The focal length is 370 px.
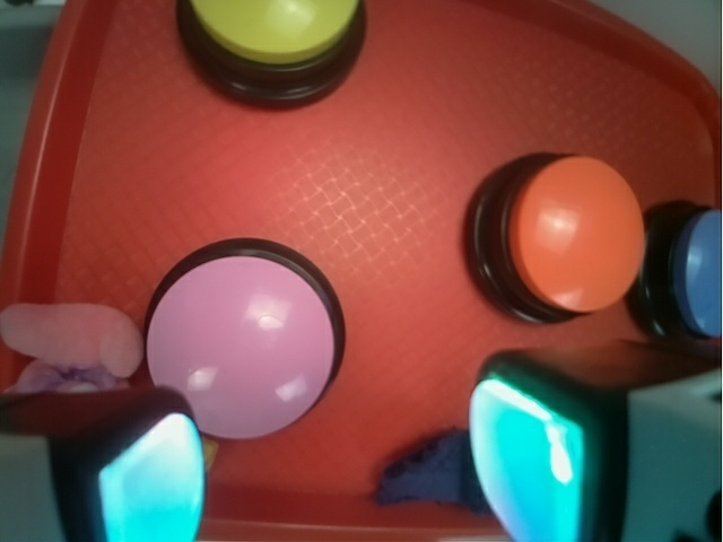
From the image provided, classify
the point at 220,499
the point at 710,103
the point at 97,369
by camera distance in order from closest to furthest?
the point at 97,369
the point at 220,499
the point at 710,103

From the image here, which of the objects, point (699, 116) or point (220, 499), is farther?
point (699, 116)

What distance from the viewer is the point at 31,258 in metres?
0.146

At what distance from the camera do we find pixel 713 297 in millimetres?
182

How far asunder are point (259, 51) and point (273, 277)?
0.301ft

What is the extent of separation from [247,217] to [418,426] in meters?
0.133

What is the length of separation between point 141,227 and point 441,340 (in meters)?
0.153

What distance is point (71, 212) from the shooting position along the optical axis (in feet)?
0.522

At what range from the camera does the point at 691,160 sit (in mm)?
222

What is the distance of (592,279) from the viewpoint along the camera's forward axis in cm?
16.3

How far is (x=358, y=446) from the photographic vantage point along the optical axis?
0.182m

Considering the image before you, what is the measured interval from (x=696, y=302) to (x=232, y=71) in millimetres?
258

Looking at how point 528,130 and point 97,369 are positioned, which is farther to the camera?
point 528,130

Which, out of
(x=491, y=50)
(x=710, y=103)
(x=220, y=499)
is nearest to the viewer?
(x=220, y=499)

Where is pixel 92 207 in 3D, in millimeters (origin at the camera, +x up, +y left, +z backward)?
(31, 112, -161)

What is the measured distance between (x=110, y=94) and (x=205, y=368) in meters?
0.132

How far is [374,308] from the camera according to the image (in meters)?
0.183

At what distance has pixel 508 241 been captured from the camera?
16.5 cm

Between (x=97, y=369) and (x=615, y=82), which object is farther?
(x=615, y=82)

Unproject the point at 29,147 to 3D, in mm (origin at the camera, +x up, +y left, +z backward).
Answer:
(54, 132, -144)

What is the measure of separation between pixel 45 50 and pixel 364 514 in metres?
0.269

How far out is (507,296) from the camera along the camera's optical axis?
0.584ft

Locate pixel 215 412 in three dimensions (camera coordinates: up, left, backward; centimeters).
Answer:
(-5.2, 4.8, -13.9)
